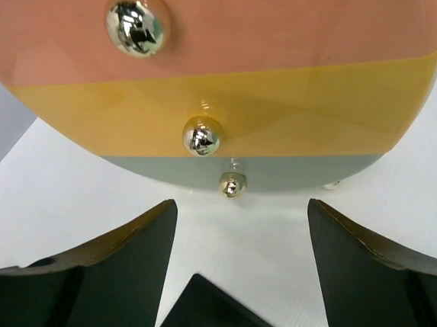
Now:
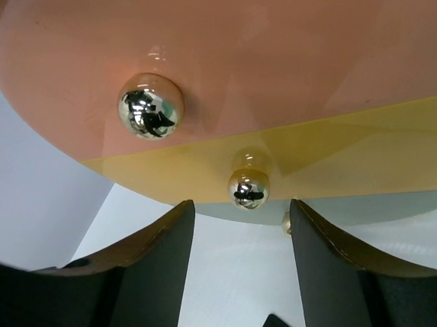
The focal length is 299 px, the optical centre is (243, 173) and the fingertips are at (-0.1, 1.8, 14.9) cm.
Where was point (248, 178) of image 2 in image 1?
[204, 125]
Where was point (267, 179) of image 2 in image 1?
[221, 129]
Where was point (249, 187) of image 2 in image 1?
[205, 133]
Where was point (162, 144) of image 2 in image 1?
[120, 74]
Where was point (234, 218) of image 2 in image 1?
[164, 178]
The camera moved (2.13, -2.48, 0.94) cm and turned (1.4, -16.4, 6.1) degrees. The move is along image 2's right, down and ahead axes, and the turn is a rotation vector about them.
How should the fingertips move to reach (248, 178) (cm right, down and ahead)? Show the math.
Match in image 1: (204, 125)
Lens distortion: small
Without the rotation = (204, 125) rotated by (-1.4, 16.4, -6.1) degrees = (285, 132)
Parallax in y = 132 - 178 = -46 px
Pixels from centre = 132 - 173 = -41 px
Depth = (focal length * move down - pixels from centre * move ahead) / parallax = (299 * (-2.48) - (-41) * 0.94) / (-46) = (-741.52 - (-38.54)) / (-46) = -702.98 / (-46) = 15.3 cm
Right of the camera = (x - centre x) * depth / focal length = (248 - 243) * 15.3 / 299 = 0.3 cm
Down from the camera = (y - centre y) * depth / focal length = (178 - 173) * 15.3 / 299 = 0.3 cm
Offset = (right, down, depth) - fingertips = (0.3, 0.3, 15.3) - (-0.1, 1.8, 14.9) = (0.4, -1.5, 0.4) cm
Would closing now pinch that exact spot? maybe
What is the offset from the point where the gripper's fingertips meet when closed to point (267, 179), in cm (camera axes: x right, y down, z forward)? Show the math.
Match in image 1: (221, 129)
Lens distortion: small
Without the rotation = (221, 129) rotated by (-1.4, 16.4, -6.1) degrees = (303, 134)
Parallax in y = 134 - 179 = -45 px
Pixels from centre = 134 - 173 = -39 px
Depth = (focal length * move down - pixels from centre * move ahead) / parallax = (299 * (-2.48) - (-39) * 0.94) / (-45) = (-741.52 - (-36.66)) / (-45) = -704.86 / (-45) = 15.7 cm
Right of the camera = (x - centre x) * depth / focal length = (267 - 243) * 15.7 / 299 = 1.3 cm
Down from the camera = (y - centre y) * depth / focal length = (179 - 173) * 15.7 / 299 = 0.3 cm
Offset = (right, down, depth) - fingertips = (1.3, 0.3, 15.7) - (-0.1, 1.8, 14.9) = (1.4, -1.5, 0.8) cm
Would closing now pinch that exact spot? no
